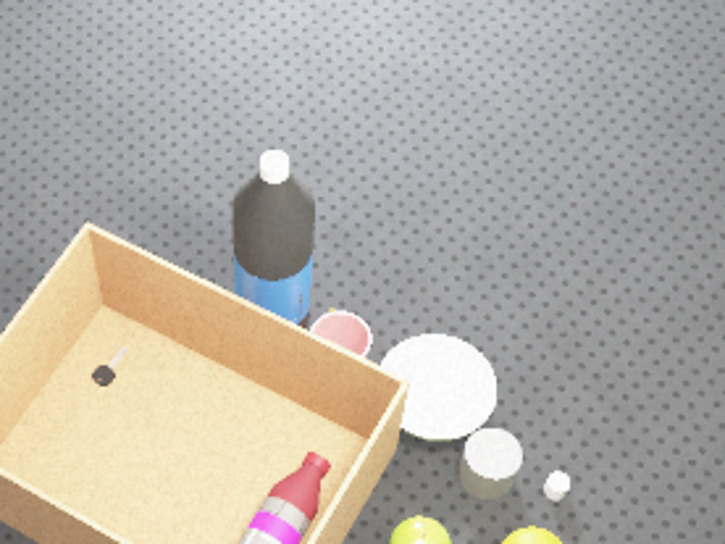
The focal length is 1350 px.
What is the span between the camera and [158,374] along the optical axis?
5.174 ft

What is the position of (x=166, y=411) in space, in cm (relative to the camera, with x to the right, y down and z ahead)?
(-22.6, 16.2, 155.2)

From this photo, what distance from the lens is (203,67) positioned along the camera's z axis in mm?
1834

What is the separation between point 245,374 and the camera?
1.576 metres

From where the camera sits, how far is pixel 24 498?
4.398ft

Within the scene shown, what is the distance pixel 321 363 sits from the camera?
1.461 metres

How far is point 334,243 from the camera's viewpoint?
1.695m

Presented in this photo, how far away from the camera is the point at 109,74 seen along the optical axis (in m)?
1.818

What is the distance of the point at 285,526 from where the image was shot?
143.0cm

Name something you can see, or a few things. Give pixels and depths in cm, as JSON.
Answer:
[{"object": "bottle", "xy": [274, 534], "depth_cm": 142.3}, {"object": "bowl", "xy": [442, 385], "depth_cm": 159.4}]
